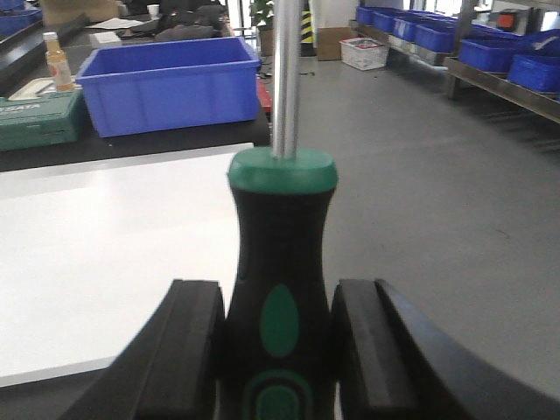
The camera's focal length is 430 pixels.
<question>Of the spot at (258, 143) and the spot at (146, 367), which has the smaller depth?</question>
<answer>It's the spot at (146, 367).</answer>
<question>Would you say the spot at (350, 346) or the spot at (67, 108) is farther from the camera?</question>
<answer>It's the spot at (67, 108).</answer>
<question>Depth reading at the spot at (479, 338) (centimeters)?</question>
<answer>That's 154 centimeters.</answer>
<question>Range to the spot at (479, 407) (centimeters)?</question>
<answer>6 centimeters from the camera.</answer>
<question>What depth would a depth sensor at the camera report for the spot at (514, 246) (centimeters)?</question>
<answer>The spot at (514, 246) sits about 197 centimeters away.</answer>
<question>The spot at (67, 108) is how far from the spot at (479, 338) (centimeters)?</question>
<answer>Estimated: 153 centimeters.</answer>
<question>How far is the spot at (514, 246) away from the spot at (350, 346) (centimeters)?</question>
<answer>That's roughly 216 centimeters.</answer>
